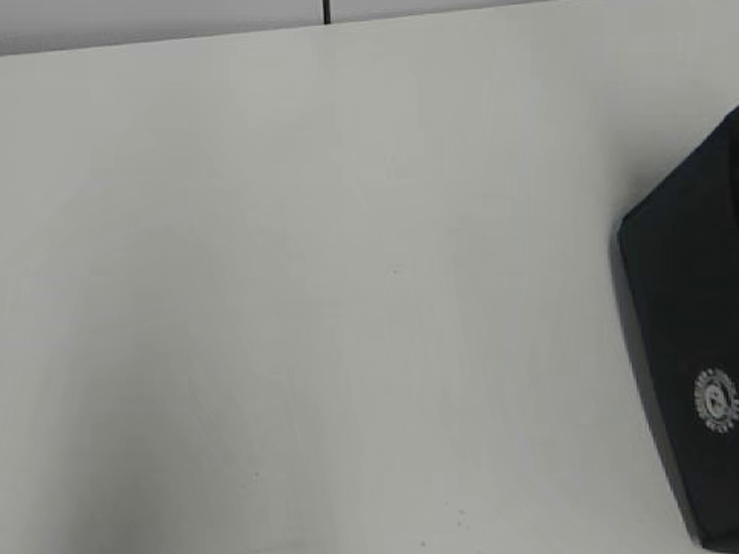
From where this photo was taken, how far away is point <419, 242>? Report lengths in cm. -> Roughly 55.4 centimeters
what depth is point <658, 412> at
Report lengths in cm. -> Roughly 49.2 centimeters
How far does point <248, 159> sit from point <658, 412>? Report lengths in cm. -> Roughly 34.9 centimeters
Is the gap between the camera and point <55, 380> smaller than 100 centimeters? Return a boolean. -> True
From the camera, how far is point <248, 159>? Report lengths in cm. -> Roughly 59.3 centimeters
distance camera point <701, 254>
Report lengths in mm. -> Roughly 443 millimeters
